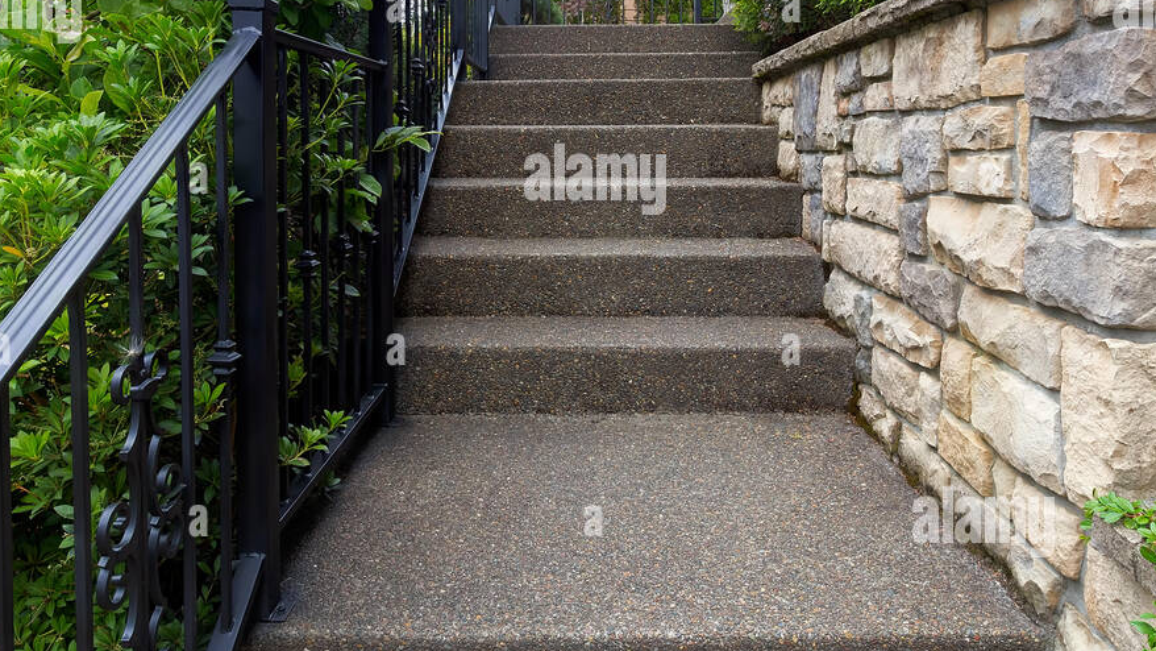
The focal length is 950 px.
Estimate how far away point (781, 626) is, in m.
1.478
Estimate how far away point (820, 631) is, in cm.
146.9
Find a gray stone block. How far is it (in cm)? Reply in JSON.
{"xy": [1109, 278], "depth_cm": 133.9}
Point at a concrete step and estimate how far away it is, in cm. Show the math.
Pixel: (639, 600)
Opposite edges: (289, 593), (1035, 627)
Span in pixels = √((1035 − 289)² + (627 − 593)²) = 747 px
Actual span ≈ 120.7 cm
Distance from the camera = focal length × actual span / span in pixels = 950 × 120.7 / 747 = 153.5 cm
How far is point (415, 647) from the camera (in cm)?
145.1
